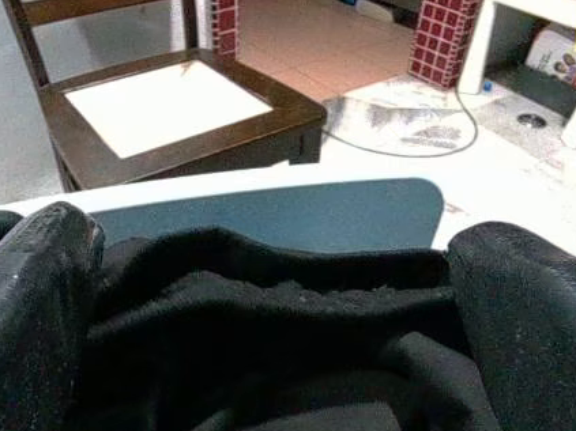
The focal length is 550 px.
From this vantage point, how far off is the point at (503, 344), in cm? 8.6 cm
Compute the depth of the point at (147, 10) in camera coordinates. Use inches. 44.7 in
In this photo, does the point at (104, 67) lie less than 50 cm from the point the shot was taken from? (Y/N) N
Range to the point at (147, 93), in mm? 964 mm
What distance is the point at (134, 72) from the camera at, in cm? 102.4 cm
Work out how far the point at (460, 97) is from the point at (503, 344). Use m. 1.849 m
